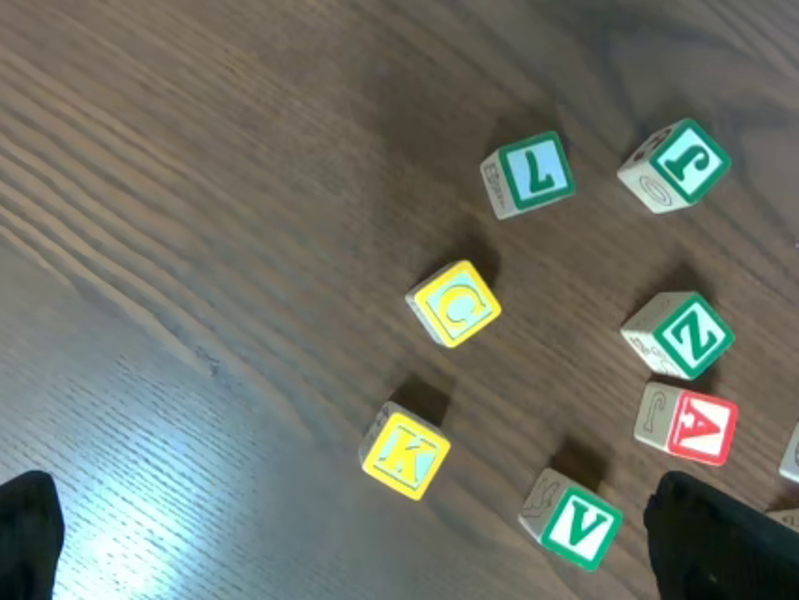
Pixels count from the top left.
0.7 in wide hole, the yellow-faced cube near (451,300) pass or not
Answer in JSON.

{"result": false}

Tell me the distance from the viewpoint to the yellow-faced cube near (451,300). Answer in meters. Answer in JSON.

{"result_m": 0.273}

